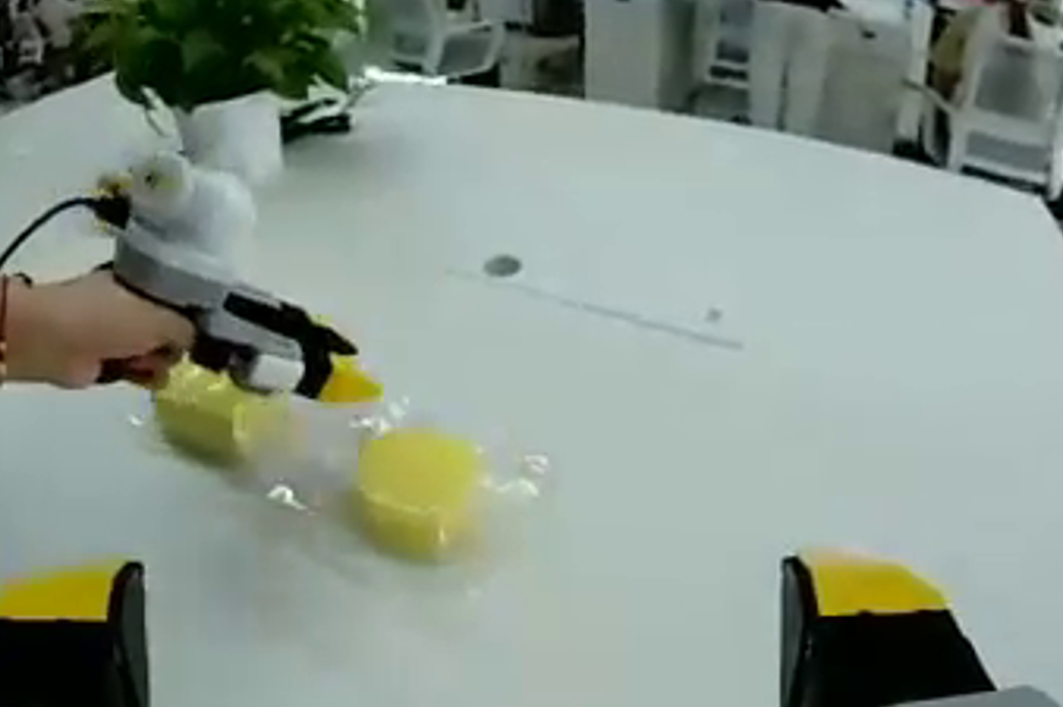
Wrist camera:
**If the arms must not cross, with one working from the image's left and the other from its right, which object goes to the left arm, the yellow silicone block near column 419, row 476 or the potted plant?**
The potted plant.

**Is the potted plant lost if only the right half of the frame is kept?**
Yes.

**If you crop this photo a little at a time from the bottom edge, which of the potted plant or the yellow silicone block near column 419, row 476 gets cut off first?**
The yellow silicone block.

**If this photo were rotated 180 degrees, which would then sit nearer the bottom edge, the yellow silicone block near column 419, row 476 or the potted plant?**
The potted plant.

